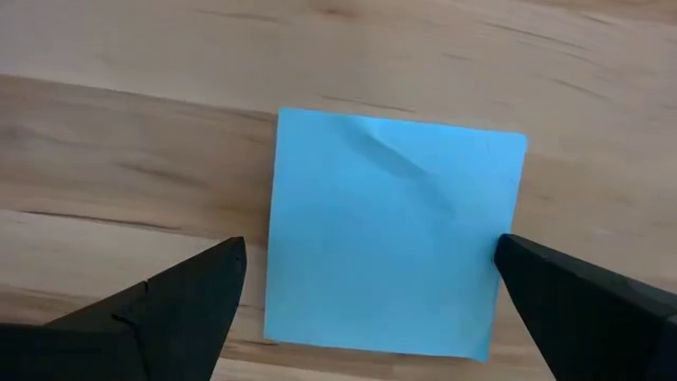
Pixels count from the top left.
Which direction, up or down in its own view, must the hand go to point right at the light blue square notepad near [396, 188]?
Up
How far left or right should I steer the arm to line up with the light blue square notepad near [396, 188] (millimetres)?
Right 5mm
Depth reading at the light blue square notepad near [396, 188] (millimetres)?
103mm
